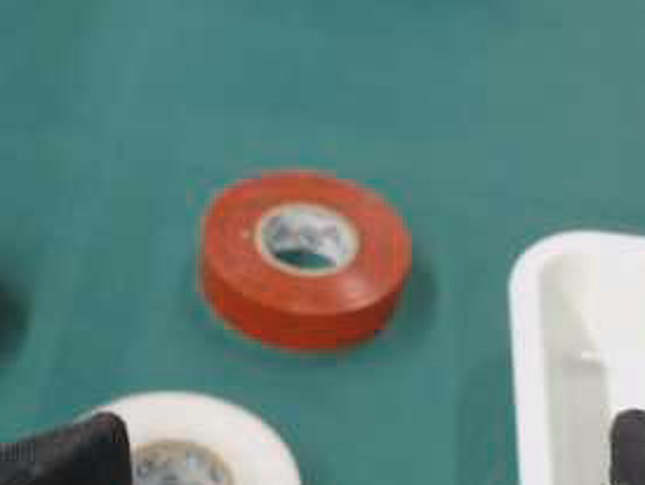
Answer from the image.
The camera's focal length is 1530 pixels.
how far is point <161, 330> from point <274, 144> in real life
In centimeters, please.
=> 11.2 cm
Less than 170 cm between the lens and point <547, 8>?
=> Yes
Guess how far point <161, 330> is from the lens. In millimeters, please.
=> 514 mm
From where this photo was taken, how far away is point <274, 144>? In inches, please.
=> 23.5 in
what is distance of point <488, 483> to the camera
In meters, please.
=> 0.476 m
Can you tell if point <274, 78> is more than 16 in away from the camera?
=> Yes
